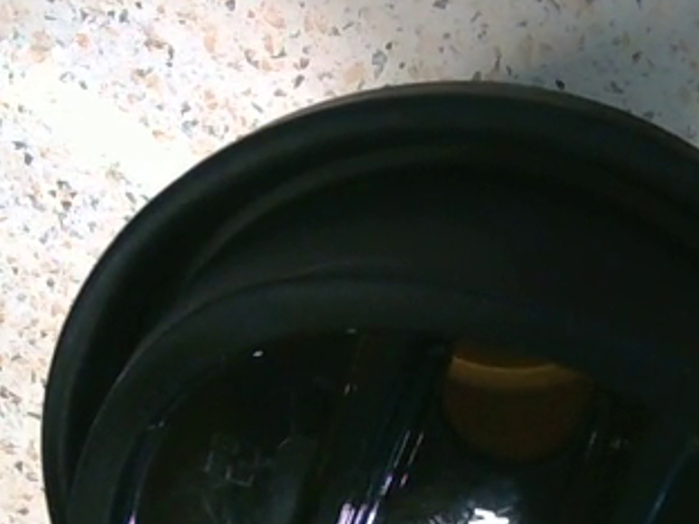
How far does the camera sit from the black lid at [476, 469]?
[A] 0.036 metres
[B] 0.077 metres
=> [B] 0.077 metres
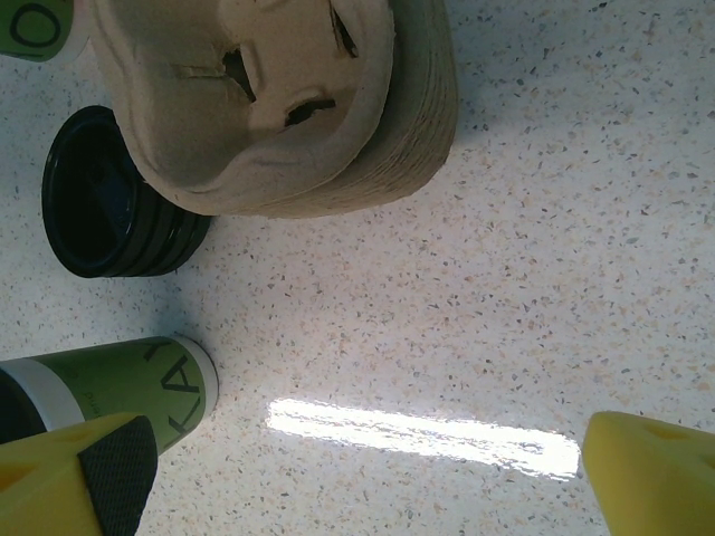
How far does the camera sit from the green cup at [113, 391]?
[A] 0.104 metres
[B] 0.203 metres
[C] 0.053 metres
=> [B] 0.203 metres
